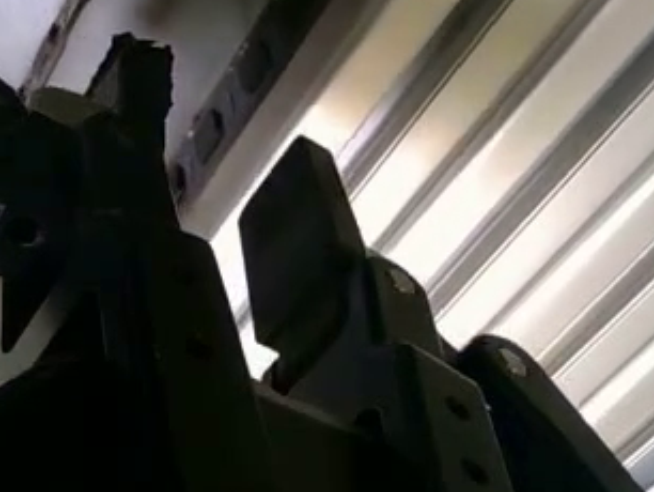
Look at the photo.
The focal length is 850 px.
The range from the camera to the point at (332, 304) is 4.7 in.
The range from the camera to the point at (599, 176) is 8.3 in.
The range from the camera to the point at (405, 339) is 4.3 in.
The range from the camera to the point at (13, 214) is 3.8 in.
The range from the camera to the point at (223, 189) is 7.4 in.
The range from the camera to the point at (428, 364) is 3.9 in.
